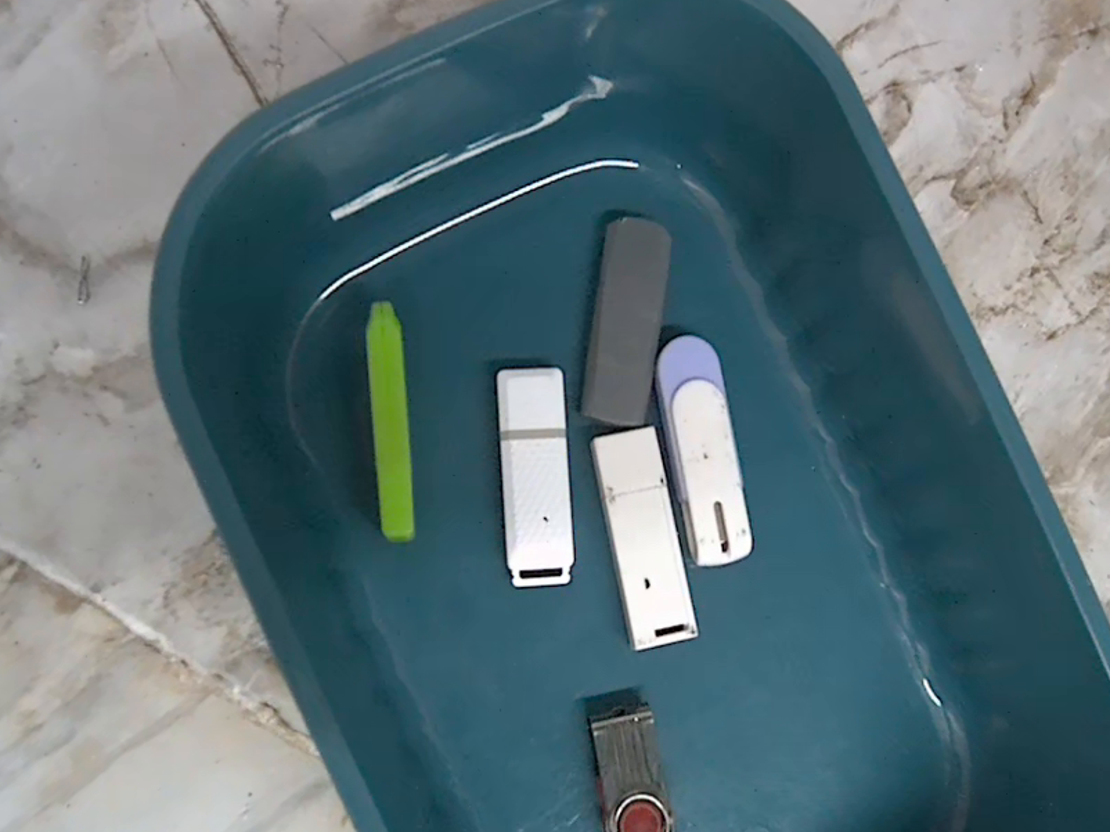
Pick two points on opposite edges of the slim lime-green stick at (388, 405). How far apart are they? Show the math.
Real size: about 5.8 cm
Edges: (381, 302), (399, 542)
Apparent size = sqrt((399 - 381)^2 + (542 - 302)^2) = 241 px
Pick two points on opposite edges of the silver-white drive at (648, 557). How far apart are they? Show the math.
Real size: about 5.5 cm
Edges: (622, 433), (667, 642)
Apparent size = sqrt((667 - 622)^2 + (642 - 433)^2) = 214 px
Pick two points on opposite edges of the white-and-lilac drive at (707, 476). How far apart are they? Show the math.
Real size: about 6.0 cm
Edges: (681, 337), (724, 564)
Apparent size = sqrt((724 - 681)^2 + (564 - 337)^2) = 231 px
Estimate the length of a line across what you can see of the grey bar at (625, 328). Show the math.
Real size: about 5.6 cm
Edges: (612, 427), (640, 217)
Apparent size = sqrt((640 - 612)^2 + (427 - 217)^2) = 212 px
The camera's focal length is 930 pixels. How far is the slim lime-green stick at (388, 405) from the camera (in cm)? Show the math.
Distance from the camera = focal length * real size / apparent size = 930 * 5.8 / 241 = 22.4 cm
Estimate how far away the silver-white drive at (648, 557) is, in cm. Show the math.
Distance from the camera = focal length * real size / apparent size = 930 * 5.5 / 214 = 23.9 cm
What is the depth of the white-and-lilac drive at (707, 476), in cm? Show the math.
Distance from the camera = focal length * real size / apparent size = 930 * 6.0 / 231 = 24.2 cm
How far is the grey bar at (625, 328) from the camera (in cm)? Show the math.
Distance from the camera = focal length * real size / apparent size = 930 * 5.6 / 212 = 24.6 cm
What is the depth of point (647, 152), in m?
0.26
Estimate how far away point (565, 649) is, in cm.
25.4
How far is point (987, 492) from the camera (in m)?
0.22
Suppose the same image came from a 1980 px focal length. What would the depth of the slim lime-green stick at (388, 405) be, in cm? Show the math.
Distance from the camera = focal length * real size / apparent size = 1980 * 5.8 / 241 = 47.7 cm
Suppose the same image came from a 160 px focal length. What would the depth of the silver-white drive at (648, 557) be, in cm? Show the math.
Distance from the camera = focal length * real size / apparent size = 160 * 5.5 / 214 = 4.1 cm
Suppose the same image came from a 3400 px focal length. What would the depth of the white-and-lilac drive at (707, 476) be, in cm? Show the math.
Distance from the camera = focal length * real size / apparent size = 3400 * 6.0 / 231 = 88.3 cm
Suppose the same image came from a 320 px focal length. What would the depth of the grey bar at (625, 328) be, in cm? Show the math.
Distance from the camera = focal length * real size / apparent size = 320 * 5.6 / 212 = 8.5 cm
